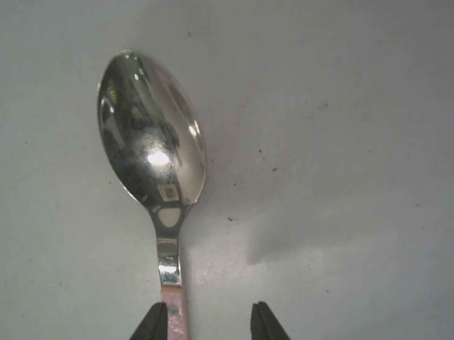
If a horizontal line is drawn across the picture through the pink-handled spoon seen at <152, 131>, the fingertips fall below it.
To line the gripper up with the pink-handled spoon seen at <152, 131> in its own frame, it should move 1 in left and 3 in up.
